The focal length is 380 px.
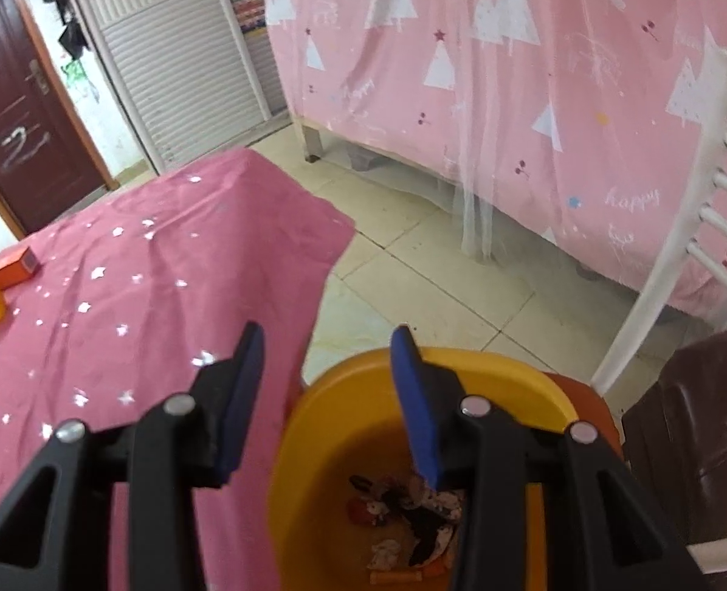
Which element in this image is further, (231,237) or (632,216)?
(632,216)

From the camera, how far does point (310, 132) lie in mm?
1647

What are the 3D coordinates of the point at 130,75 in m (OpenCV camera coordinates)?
(-1.172, -1.091, 1.378)

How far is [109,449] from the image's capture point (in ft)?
0.210

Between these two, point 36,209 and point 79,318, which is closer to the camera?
point 79,318

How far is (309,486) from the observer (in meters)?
0.312

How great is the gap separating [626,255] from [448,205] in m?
0.646

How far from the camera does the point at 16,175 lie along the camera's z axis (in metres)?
1.614

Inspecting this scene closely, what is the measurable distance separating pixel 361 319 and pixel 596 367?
27.47 inches

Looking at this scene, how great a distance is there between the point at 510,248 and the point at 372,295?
456mm

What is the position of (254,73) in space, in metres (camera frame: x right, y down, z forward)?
(-0.609, -1.264, 1.812)

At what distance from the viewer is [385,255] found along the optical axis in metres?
1.256

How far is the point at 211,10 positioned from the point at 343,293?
1665 millimetres

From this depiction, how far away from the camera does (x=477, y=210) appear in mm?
1032

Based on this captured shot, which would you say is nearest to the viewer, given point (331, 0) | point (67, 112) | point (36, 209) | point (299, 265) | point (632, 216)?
point (299, 265)

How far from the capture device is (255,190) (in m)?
0.282

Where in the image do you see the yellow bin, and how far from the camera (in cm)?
(321, 448), 30.9 cm

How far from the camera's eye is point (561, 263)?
107.2 cm
